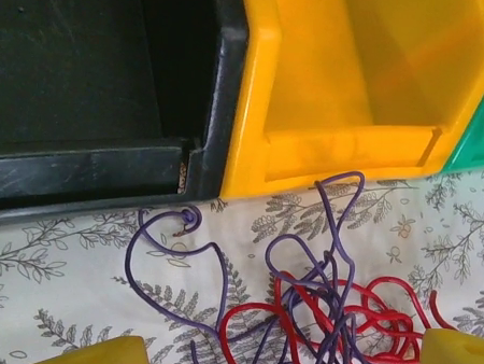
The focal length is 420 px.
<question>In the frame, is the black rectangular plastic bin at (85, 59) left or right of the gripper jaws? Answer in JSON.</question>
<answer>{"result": "left"}</answer>
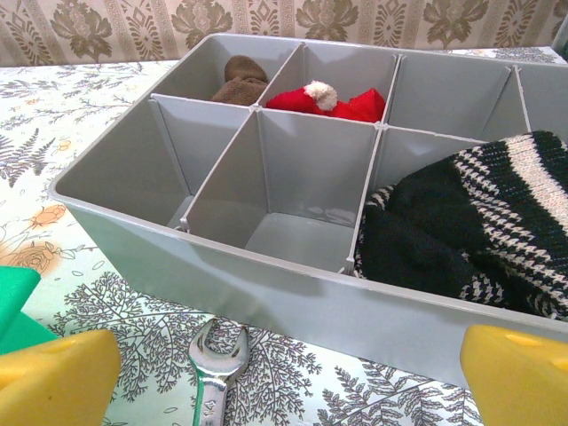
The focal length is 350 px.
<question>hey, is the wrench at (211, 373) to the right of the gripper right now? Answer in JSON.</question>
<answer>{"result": false}</answer>
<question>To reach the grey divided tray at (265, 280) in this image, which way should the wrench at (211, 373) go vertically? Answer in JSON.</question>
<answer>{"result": "up"}</answer>
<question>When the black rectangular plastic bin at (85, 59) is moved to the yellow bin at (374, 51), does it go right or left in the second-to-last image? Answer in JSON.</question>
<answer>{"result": "right"}</answer>
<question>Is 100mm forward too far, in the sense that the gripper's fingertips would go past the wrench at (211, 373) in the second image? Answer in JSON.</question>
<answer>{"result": true}</answer>
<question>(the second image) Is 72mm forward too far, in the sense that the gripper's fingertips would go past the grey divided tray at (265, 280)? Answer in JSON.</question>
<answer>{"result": true}</answer>
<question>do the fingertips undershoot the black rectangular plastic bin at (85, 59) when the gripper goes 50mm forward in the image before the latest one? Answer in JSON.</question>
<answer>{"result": true}</answer>
